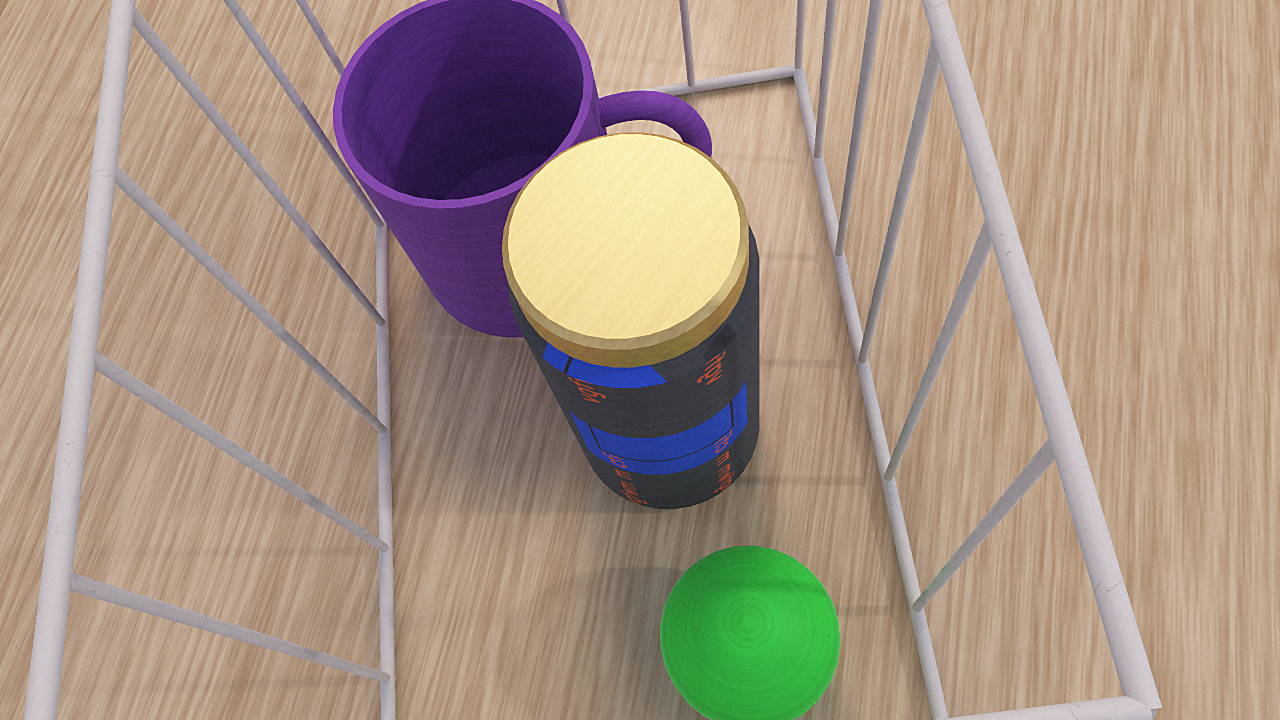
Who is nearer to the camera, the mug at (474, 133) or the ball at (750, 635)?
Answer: The ball.
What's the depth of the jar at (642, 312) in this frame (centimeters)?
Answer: 24.1 cm.
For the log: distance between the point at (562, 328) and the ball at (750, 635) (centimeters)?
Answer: 11.5 cm.
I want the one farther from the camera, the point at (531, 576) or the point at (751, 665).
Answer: The point at (531, 576).
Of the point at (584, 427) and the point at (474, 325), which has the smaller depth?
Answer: The point at (584, 427).
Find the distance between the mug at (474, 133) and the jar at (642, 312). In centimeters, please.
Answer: 20.2 cm.
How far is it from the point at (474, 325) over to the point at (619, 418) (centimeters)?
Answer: 14.2 cm.
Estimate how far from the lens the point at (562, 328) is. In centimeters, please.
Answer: 24.2 cm.
